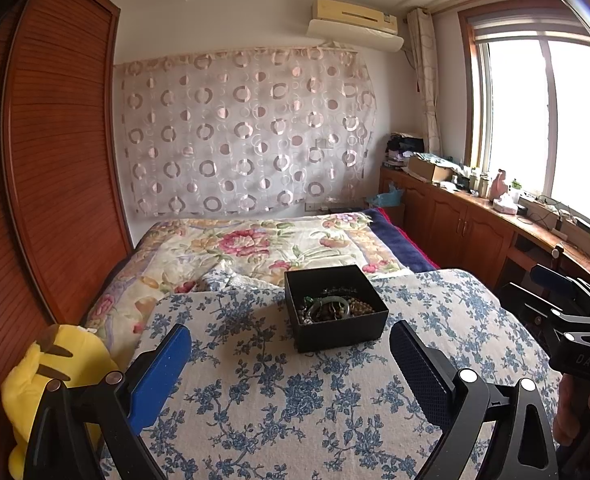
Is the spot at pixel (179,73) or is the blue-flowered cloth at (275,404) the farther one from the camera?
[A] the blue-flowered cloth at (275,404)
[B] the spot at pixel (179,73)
B

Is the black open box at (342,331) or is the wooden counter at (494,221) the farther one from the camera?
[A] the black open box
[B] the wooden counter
B

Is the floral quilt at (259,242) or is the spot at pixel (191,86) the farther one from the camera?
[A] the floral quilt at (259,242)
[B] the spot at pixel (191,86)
B

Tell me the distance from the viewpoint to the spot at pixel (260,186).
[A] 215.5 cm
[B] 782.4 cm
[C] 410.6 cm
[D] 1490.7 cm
A

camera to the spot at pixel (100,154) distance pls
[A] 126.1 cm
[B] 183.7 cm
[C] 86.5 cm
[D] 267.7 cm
C

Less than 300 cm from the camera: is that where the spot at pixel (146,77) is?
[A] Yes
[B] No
A

